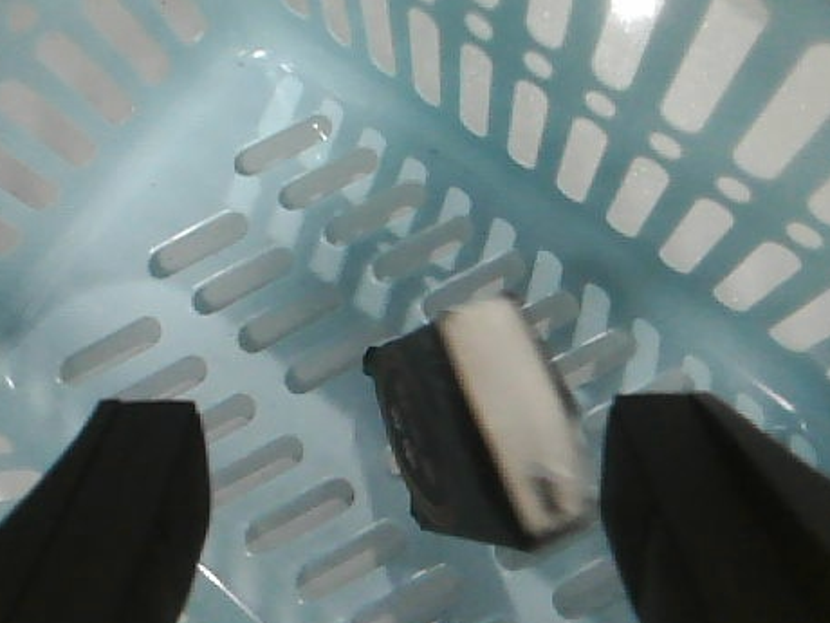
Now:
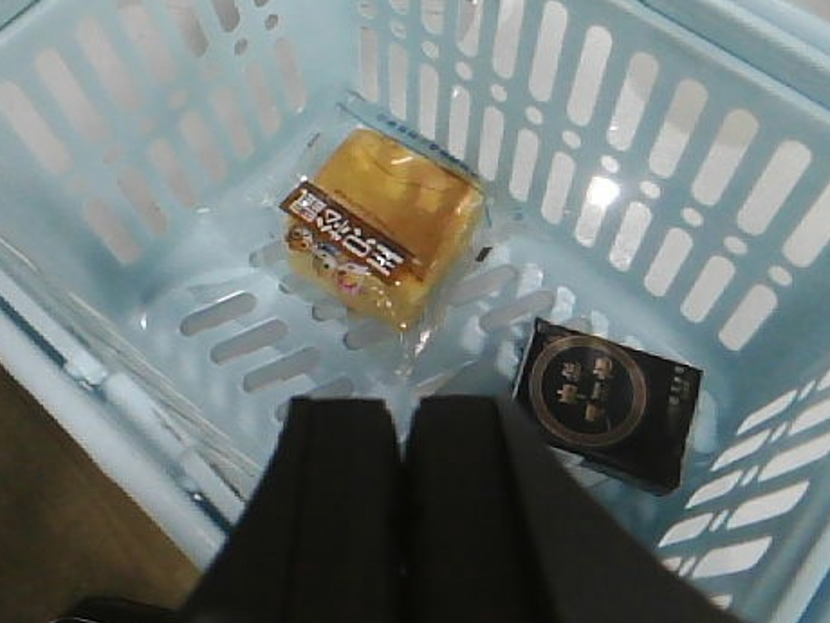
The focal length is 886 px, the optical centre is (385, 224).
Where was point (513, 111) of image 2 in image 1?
[504, 56]
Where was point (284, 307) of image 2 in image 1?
[201, 334]
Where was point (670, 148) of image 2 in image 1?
[778, 139]
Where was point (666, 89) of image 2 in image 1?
[781, 54]
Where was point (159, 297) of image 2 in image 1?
[25, 331]
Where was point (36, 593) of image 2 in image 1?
hidden
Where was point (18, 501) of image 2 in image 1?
hidden
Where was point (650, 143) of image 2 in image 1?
[741, 127]
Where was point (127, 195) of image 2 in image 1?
out of view
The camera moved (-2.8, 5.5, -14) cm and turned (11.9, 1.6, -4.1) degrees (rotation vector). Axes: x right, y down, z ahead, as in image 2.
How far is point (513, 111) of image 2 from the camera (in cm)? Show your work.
Same point in image 1: (504, 56)
Lens distortion: small
Without the rotation = (504, 56) rotated by (-11.9, -1.6, 4.1) degrees = (482, 250)
Parallax in y = 250 - 111 = 139 px
Pixels from centre = 250 - 224 = 26 px
Depth = (focal length × move down - pixels from centre × move ahead) / parallax = (886 × 5.5 - 26 × (-14)) / 139 = (4873 - (-364)) / 139 = 5237 / 139 = 37.7 cm
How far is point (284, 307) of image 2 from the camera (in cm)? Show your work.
Same point in image 1: (201, 334)
Lens distortion: small
Without the rotation = (201, 334) rotated by (-11.9, -1.6, 4.1) degrees = (151, 514)
Parallax in y = 514 - 307 = 207 px
Pixels from centre = 514 - 224 = 290 px
Depth = (focal length × move down - pixels from centre × move ahead) / parallax = (886 × 5.5 - 290 × (-14)) / 207 = (4873 - (-4060)) / 207 = 8933 / 207 = 43.2 cm
